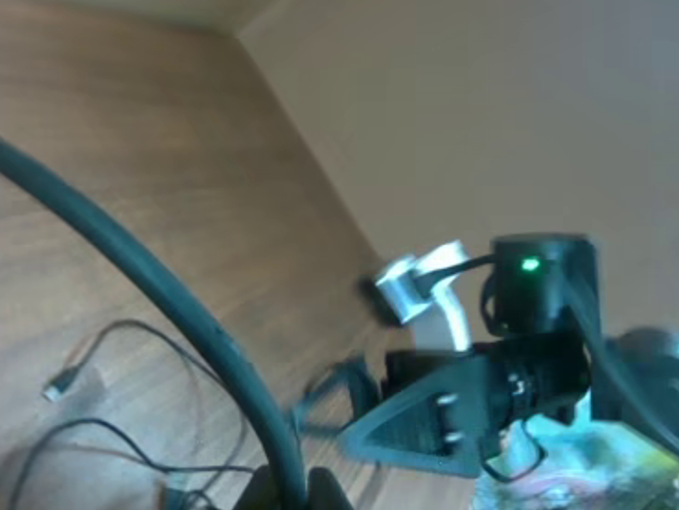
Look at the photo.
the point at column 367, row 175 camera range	972mm
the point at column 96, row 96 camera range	610mm
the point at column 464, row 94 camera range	896mm
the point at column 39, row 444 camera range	373mm
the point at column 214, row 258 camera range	634mm
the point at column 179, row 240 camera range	601mm
